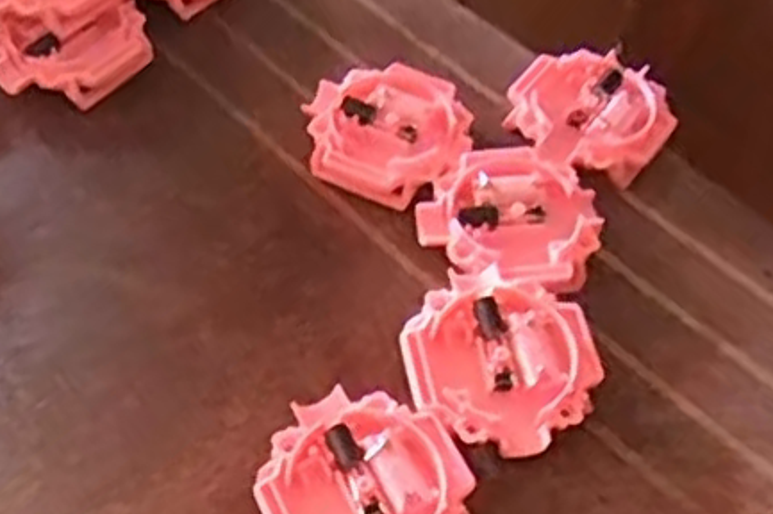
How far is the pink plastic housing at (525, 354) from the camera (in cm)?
29.4
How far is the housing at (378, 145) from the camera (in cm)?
34.9
